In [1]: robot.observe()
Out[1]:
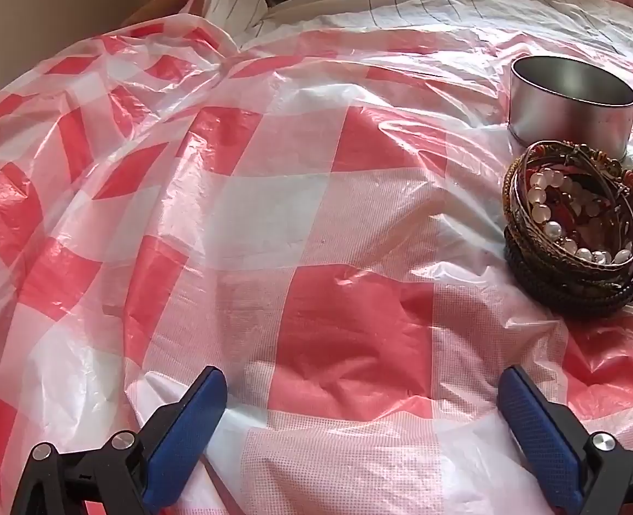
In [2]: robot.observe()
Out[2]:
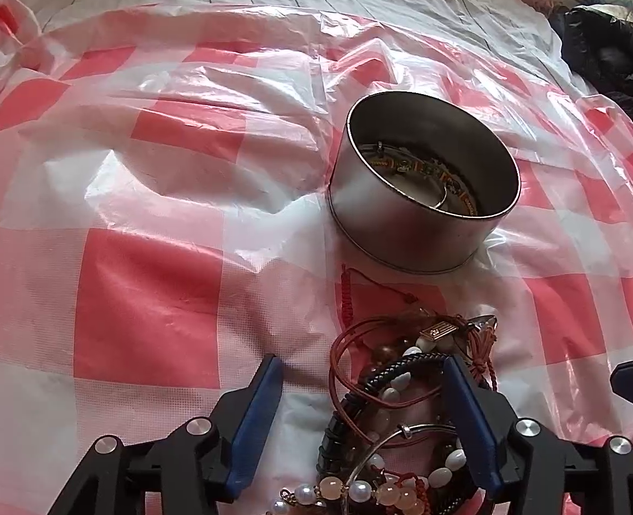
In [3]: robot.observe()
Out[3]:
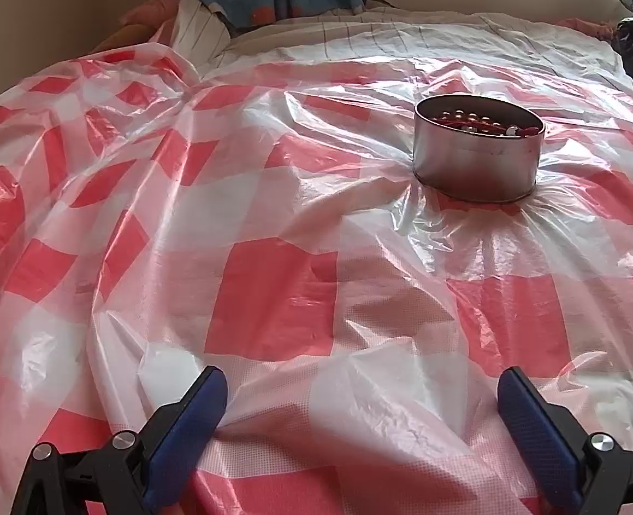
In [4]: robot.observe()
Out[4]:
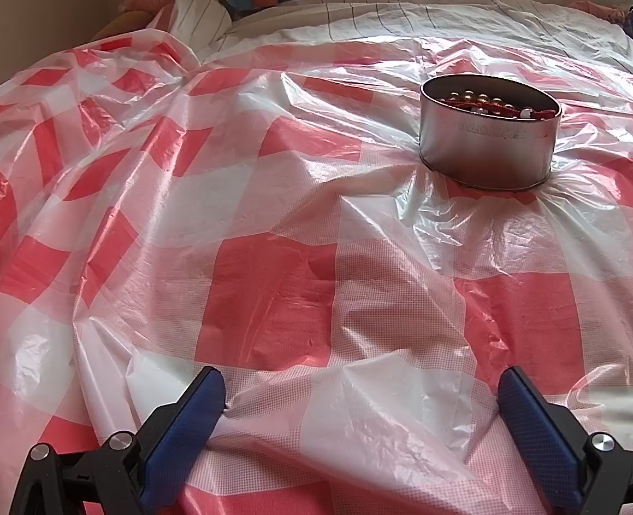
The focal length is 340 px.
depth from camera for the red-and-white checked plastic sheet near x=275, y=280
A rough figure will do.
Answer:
Around 136 mm.
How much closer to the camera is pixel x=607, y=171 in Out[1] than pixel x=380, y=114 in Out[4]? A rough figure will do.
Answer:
124 mm.
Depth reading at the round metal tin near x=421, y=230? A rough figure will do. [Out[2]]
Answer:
Around 144 mm.
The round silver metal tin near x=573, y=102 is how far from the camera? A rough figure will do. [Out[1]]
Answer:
Around 140 mm.
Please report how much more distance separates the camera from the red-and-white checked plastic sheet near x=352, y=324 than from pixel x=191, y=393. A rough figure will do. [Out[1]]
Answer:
Around 21 mm.
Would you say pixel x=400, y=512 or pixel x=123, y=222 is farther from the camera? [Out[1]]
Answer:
Pixel x=123, y=222.
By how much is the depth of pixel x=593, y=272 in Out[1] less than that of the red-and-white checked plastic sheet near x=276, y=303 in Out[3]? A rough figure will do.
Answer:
44 mm.
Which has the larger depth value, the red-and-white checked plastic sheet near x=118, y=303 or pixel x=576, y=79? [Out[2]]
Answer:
Pixel x=576, y=79.
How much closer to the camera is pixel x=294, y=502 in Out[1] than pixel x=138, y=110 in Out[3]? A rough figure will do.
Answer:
319 mm.
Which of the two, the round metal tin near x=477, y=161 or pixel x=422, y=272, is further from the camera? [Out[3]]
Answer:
The round metal tin near x=477, y=161.
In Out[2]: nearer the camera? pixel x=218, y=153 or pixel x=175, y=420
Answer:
Pixel x=175, y=420.
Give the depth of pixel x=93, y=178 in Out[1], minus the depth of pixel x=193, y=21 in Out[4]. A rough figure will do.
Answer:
-304 mm.
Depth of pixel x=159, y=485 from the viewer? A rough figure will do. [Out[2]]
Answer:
Around 64 mm.
